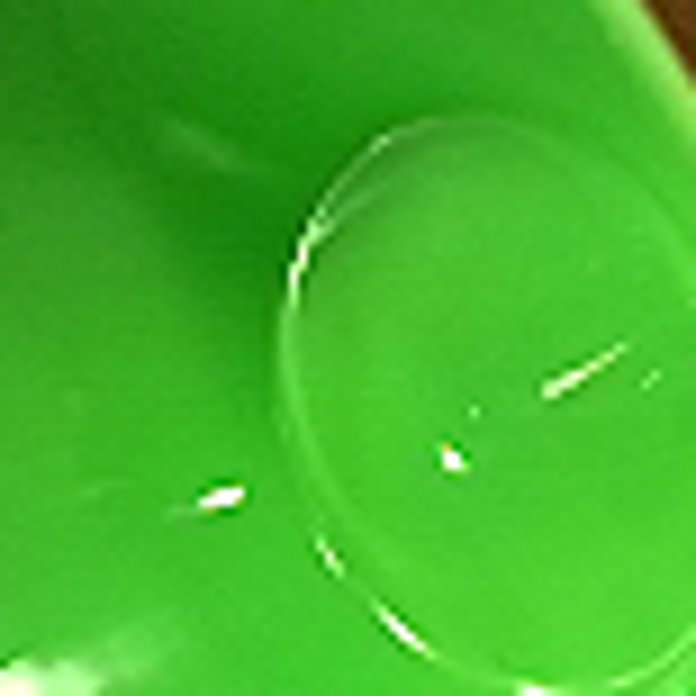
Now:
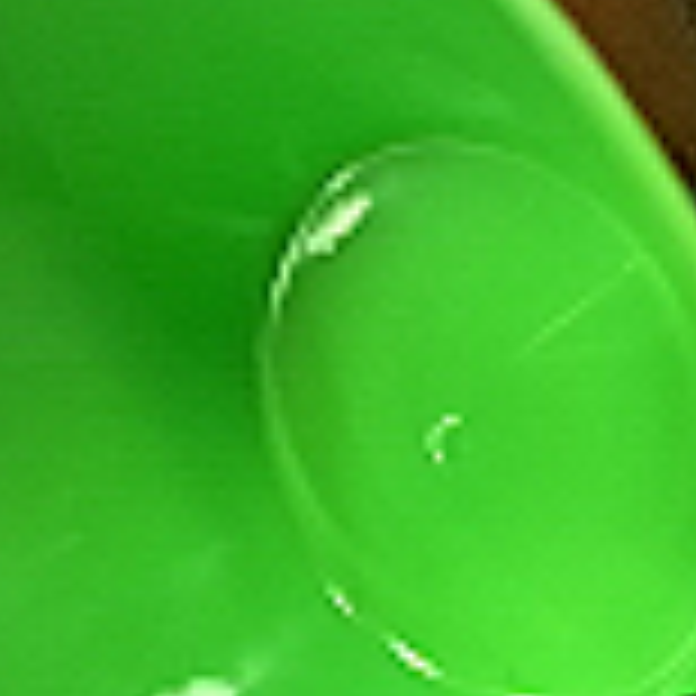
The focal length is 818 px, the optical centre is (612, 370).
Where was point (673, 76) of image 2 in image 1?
out of view
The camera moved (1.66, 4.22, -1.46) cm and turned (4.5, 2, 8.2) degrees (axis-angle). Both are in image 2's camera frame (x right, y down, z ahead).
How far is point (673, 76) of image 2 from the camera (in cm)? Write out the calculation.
Match in image 1: out of view, so can't triangulate
Depth by eye: about 80.7 cm
